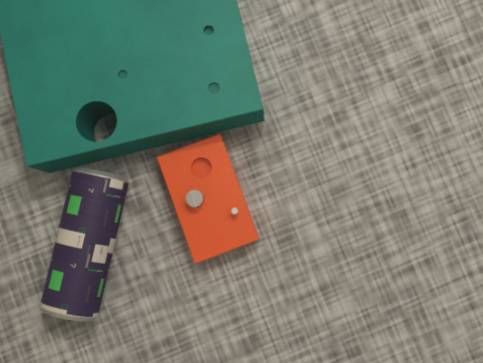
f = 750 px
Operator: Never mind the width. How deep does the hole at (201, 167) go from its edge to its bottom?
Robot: Around 0.8 centimeters.
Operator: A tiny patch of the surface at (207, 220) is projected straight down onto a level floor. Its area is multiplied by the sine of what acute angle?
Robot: Around 90°.
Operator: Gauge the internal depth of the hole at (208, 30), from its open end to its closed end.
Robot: Around 0.8 centimeters.
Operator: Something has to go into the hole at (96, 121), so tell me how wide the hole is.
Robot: Around 3.7 centimeters.
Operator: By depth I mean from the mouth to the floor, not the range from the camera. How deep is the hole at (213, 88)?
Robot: Around 0.4 centimeters.
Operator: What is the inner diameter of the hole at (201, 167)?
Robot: Around 2.0 centimeters.
